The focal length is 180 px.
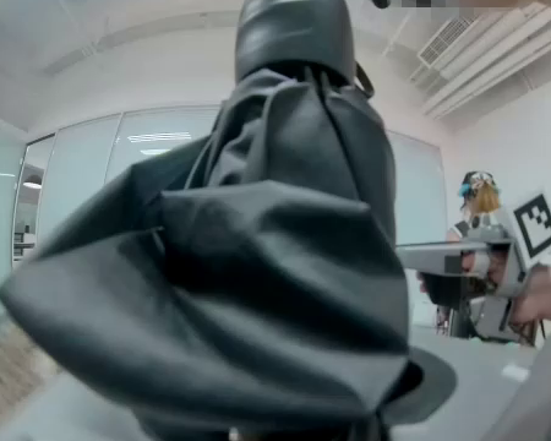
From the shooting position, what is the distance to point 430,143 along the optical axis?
1.955m

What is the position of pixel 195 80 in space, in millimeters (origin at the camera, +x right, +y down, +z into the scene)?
(-914, -1596, 1769)

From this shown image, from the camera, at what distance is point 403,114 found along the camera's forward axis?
76.62 inches

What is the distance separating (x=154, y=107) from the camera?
66.21 inches

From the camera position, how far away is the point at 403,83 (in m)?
2.032

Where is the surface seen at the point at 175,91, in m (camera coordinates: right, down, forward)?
(-1.110, -1.446, 1.728)

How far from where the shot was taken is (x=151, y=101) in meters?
1.685

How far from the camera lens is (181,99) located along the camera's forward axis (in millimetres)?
1723

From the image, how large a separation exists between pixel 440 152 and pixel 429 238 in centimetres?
126.9

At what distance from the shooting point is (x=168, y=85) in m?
1.728

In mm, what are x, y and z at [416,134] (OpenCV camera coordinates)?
(1814, -1171, 1939)

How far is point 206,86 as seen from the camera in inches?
69.73

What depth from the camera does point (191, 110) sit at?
1732 millimetres

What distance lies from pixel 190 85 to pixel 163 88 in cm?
31.9
